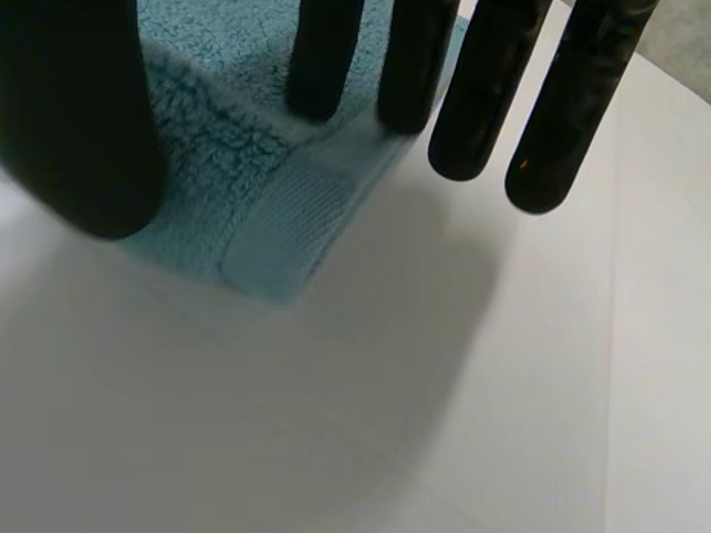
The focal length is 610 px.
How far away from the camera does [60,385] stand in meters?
0.10

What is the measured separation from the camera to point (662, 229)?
272 millimetres

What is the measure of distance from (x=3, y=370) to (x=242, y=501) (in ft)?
0.14

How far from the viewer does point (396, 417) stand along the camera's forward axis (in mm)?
130

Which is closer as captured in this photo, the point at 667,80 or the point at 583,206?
the point at 583,206

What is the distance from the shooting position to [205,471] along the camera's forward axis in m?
0.10

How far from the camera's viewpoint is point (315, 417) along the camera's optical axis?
0.12 metres

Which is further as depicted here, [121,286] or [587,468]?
[587,468]

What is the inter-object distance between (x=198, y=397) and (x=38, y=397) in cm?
2.6

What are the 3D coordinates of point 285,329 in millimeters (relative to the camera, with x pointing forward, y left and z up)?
(129, 15, -13)

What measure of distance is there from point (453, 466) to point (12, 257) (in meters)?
0.10

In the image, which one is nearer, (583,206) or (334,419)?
(334,419)

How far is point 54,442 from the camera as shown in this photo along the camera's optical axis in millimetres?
93

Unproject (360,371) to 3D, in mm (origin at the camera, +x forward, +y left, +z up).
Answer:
(132, -1, -23)

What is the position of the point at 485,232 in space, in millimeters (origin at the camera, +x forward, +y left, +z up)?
(193, -41, 11)

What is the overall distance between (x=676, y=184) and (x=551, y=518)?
0.25m

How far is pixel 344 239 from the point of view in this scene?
156 millimetres

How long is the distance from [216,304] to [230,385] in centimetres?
1.8

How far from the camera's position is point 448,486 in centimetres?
12.6

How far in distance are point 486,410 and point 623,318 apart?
0.279 ft

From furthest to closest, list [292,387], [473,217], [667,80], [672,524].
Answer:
[667,80] > [473,217] > [672,524] > [292,387]

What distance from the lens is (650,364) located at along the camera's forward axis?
19.6 cm

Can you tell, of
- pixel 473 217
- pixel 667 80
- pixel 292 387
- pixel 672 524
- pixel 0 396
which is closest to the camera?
pixel 0 396
